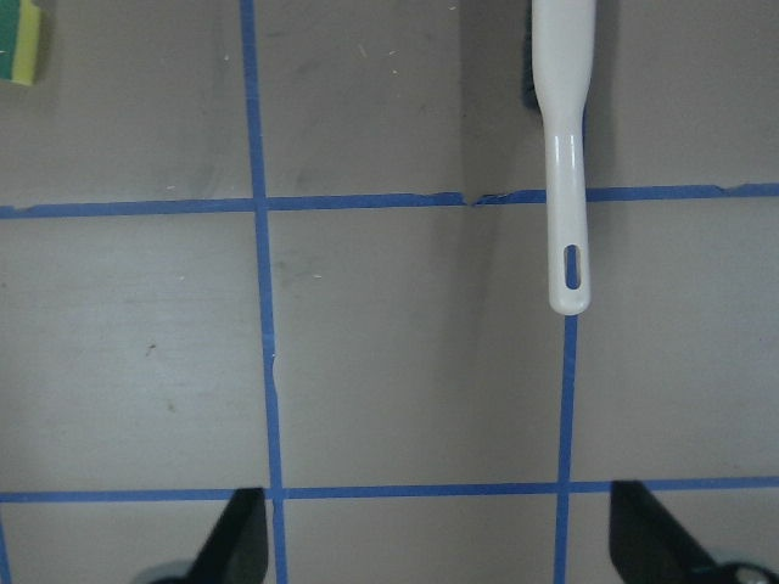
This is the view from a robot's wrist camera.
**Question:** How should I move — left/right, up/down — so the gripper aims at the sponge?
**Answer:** Left 0.27 m / up 0.22 m

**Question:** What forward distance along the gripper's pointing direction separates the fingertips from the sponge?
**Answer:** 0.25 m

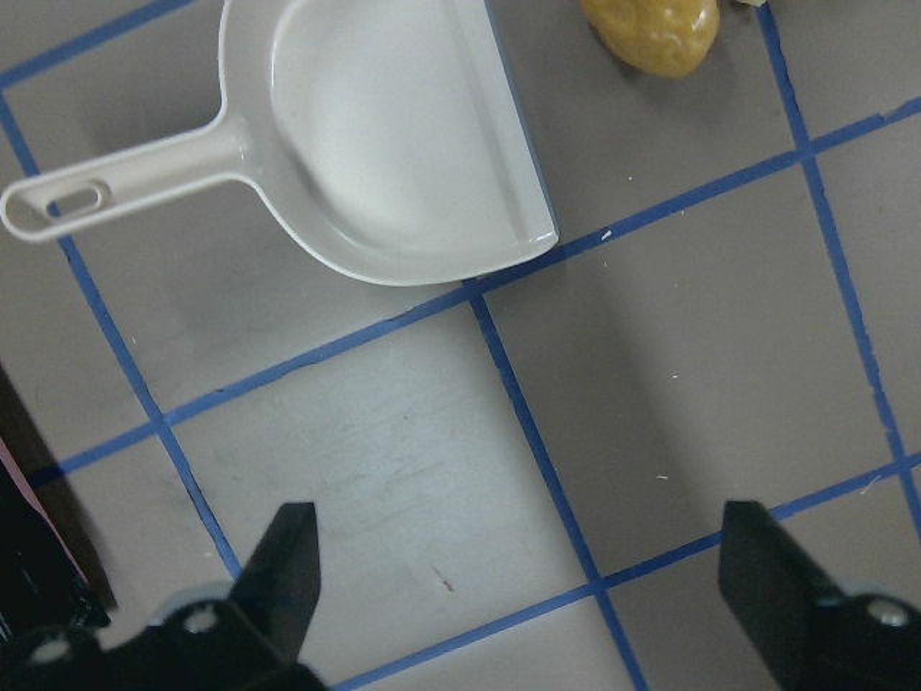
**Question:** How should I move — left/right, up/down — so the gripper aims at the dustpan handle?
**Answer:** Left 0.21 m / up 0.08 m

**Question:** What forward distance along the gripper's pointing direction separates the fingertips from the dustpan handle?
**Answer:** 0.22 m

